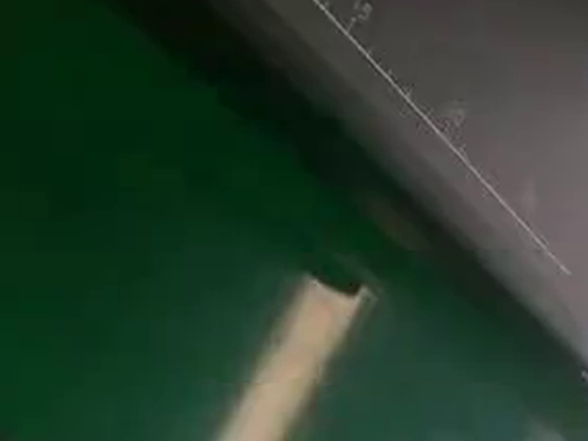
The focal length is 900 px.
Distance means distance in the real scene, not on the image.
Prompt: Could you work out the distance between the point at (572, 52) and the point at (551, 203)?
Response: around 2 inches

Prompt: Between the point at (572, 104) and the point at (545, 48), how far is it?
Response: around 1 inch

Prompt: How far away does the point at (551, 203) sit from the point where this was shot?
Response: around 13 inches

Prompt: I'm checking: the point at (545, 48) further than 6 inches from the camera?
Response: yes

Prompt: what is distance of the point at (572, 52) to the camera
Response: around 13 inches

